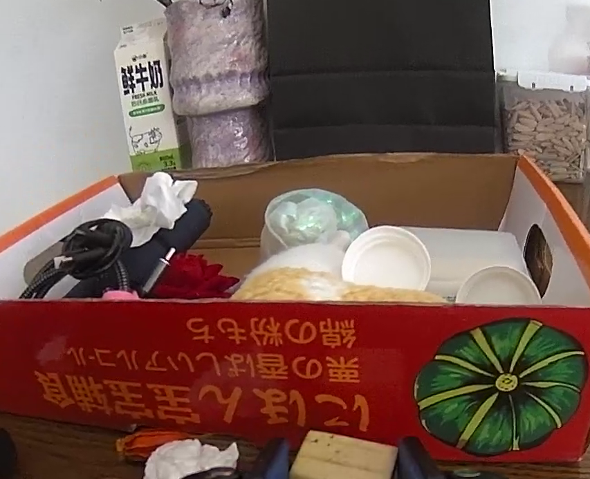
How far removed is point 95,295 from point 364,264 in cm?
13.7

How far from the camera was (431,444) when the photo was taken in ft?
0.57

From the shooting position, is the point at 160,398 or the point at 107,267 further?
the point at 107,267

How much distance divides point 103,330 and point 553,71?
622 millimetres

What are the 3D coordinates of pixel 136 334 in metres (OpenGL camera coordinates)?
(-0.060, -0.034, -0.184)

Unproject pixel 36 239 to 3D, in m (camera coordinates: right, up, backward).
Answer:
(-0.178, 0.006, -0.324)

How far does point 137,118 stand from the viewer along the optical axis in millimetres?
673

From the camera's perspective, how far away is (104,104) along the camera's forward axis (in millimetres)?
796

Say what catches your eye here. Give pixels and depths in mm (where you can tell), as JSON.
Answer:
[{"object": "orange wrapper", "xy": [146, 439]}, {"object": "cream soap-like block", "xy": [343, 467], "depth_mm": 126}, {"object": "crumpled white tissue", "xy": [187, 462]}, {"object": "black paper bag", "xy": [378, 35], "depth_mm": 539}, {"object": "red cardboard box", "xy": [178, 361], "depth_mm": 184}]

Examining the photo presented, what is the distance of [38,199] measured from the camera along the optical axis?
0.91m

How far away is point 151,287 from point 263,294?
7.9 centimetres

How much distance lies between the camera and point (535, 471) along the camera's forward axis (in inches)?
6.46

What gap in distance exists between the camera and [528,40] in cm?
58.0

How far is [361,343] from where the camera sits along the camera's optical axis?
162 millimetres

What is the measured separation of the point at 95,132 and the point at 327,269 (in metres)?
0.71

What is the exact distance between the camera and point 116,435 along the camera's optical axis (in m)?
0.21

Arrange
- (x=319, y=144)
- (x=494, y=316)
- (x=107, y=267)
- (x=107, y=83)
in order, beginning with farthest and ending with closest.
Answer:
(x=107, y=83) → (x=319, y=144) → (x=107, y=267) → (x=494, y=316)

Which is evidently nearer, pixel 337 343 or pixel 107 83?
pixel 337 343
